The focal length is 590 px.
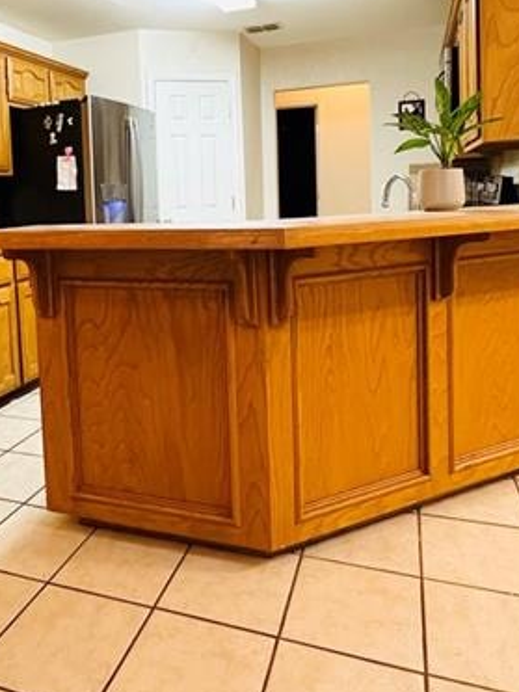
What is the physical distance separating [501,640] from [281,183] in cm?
551

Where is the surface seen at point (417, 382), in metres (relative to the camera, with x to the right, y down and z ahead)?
(0.51, 0.09, 2.11)

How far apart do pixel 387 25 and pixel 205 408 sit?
433 centimetres

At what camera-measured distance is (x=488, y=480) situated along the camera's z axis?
8.11 feet

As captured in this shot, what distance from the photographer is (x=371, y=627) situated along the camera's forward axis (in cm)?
173

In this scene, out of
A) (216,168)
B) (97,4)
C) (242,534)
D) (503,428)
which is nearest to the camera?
(242,534)

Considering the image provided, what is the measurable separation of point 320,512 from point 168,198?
3.45m

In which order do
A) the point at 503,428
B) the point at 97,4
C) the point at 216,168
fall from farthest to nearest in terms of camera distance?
the point at 216,168, the point at 97,4, the point at 503,428

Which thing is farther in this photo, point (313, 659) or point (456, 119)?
point (456, 119)

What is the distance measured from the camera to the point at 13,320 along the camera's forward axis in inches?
132

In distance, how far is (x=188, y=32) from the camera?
446 cm

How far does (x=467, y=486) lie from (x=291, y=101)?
18.4ft

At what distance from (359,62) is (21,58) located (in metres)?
3.07

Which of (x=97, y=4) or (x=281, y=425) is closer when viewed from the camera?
(x=281, y=425)

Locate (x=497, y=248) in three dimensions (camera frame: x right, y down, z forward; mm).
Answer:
(822, -366, 2171)

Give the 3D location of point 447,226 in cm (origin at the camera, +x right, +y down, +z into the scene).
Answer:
(52, -36, 173)

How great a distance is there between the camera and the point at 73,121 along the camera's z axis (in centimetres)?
348

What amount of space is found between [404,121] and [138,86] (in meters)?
2.91

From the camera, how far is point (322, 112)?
7619mm

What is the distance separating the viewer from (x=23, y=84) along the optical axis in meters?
3.60

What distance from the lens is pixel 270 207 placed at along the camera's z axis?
5647 mm

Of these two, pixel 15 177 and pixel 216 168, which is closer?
pixel 15 177

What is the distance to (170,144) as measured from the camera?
4657 mm
